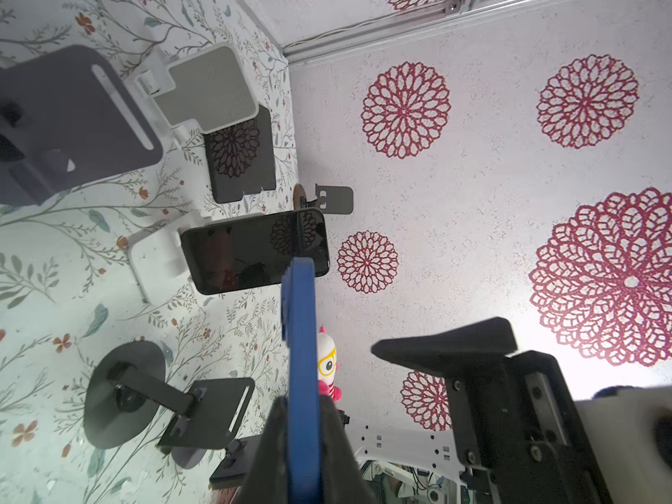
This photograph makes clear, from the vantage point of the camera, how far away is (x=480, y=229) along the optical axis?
753 mm

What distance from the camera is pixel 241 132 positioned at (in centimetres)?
44.2

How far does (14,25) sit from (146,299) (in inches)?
8.41

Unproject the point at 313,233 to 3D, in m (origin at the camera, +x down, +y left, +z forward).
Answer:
(-0.017, 0.026, 0.284)

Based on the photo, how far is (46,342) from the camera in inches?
7.11

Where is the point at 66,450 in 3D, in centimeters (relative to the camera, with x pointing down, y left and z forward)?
(14.1, 20.3, 19.1)

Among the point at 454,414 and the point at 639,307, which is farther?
the point at 639,307

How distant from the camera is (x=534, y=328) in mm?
776

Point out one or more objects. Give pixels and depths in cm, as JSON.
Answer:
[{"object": "empty white stand", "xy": [205, 87], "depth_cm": 25.4}]

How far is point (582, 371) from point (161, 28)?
3.487ft

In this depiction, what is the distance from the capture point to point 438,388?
85.3 centimetres

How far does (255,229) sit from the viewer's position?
0.273 meters

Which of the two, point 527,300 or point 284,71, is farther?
point 527,300

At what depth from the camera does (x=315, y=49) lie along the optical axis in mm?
702

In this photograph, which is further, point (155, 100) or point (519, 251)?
point (519, 251)

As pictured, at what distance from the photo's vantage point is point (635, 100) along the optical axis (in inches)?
25.58

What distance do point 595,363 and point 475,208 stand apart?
45.4 cm

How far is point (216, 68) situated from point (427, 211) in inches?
24.68
